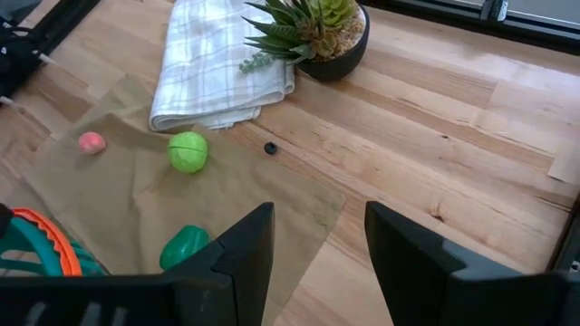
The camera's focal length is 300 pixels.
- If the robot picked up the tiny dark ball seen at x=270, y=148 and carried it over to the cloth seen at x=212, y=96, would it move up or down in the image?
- up
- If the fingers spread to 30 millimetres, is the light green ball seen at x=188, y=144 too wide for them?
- yes
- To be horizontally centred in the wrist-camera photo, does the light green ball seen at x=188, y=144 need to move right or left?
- right
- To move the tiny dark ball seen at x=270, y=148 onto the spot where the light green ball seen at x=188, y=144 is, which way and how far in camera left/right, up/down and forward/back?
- left by 101 millimetres; up by 4 millimetres; back by 5 millimetres
